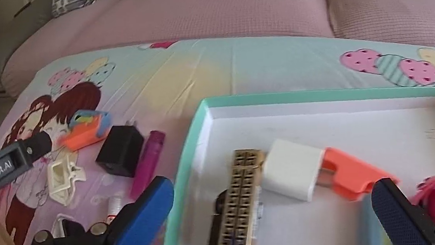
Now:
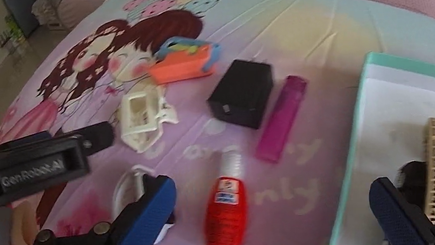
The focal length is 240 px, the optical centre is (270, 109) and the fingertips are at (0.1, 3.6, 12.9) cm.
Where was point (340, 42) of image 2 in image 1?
[196, 91]
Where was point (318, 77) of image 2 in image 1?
[174, 127]
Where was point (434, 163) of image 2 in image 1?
[231, 190]
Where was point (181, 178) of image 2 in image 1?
[90, 220]
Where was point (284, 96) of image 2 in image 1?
[146, 148]
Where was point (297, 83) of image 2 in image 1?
[156, 136]
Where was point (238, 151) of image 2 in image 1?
[120, 195]
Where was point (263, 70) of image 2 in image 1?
[128, 132]
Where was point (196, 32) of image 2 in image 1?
[96, 102]
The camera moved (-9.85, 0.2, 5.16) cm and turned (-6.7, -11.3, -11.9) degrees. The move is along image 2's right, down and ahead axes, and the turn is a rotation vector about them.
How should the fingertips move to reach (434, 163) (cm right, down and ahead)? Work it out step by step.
Match in image 1: (231, 190)
Lens distortion: too large to triangulate
Depth by eye ≈ 11.2 cm
Right of the camera ≈ 9.4 cm
Down from the camera ≈ 3.1 cm
From the fingertips = (right, down, depth) - fingertips = (9.4, 3.1, 11.2) - (0.1, 3.6, 12.9) = (9.3, -0.5, -1.7) cm
Between the fingers? no
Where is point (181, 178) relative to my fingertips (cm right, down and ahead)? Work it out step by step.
Match in image 1: (90, 220)
Lens distortion: too large to triangulate
Depth by eye ≈ 17.3 cm
Right of the camera ≈ -7.0 cm
Down from the camera ≈ 5.4 cm
From the fingertips = (right, down, depth) - fingertips = (-7.0, 5.4, 17.3) - (0.1, 3.6, 12.9) = (-7.1, 1.8, 4.4) cm
Between the fingers? no
